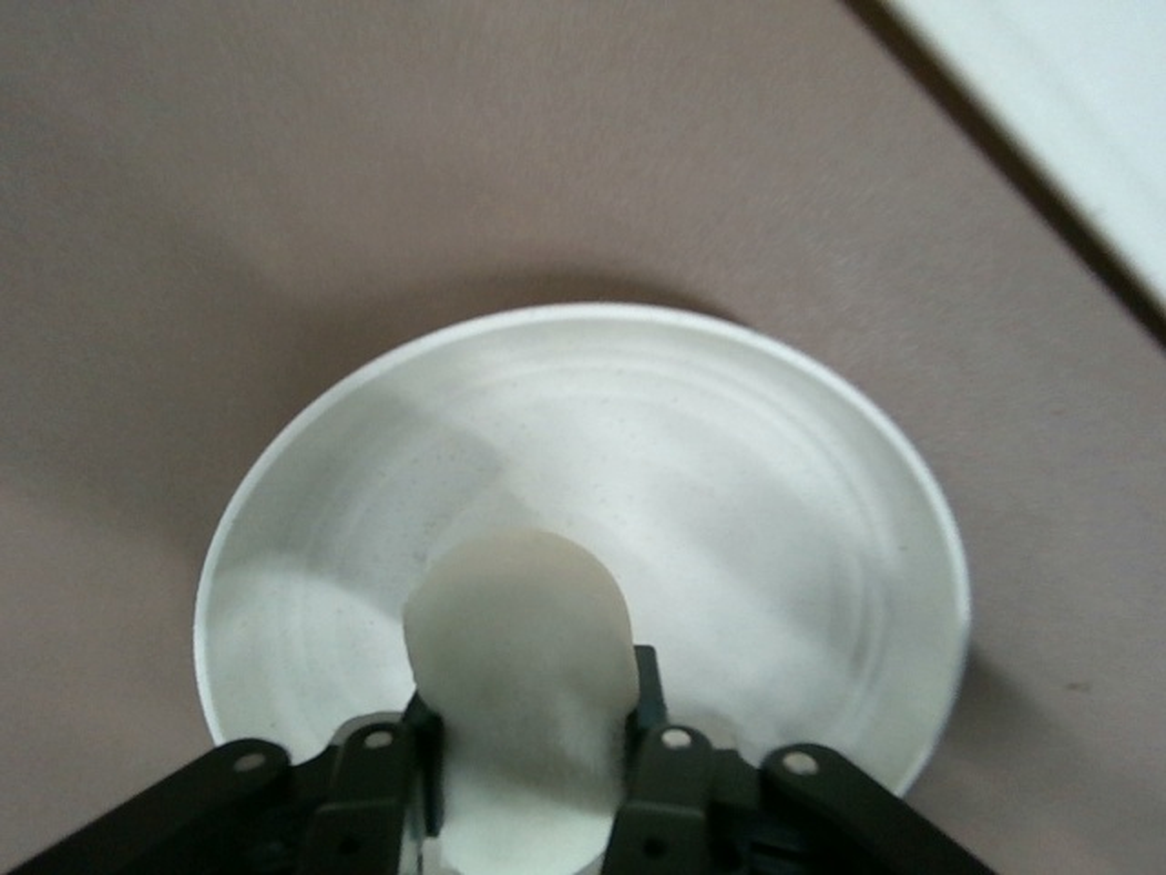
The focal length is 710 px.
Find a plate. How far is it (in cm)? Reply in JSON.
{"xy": [771, 527], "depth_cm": 18.7}
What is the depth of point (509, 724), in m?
0.126
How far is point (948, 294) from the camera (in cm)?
17.4
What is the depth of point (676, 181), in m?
0.161
